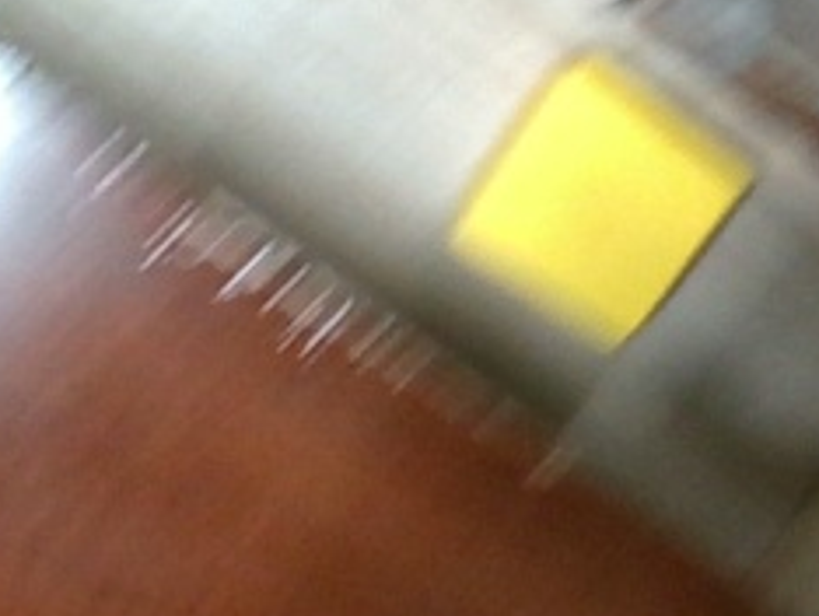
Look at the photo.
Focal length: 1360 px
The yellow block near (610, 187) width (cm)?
about 5.3 cm
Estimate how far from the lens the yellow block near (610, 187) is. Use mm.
about 321 mm
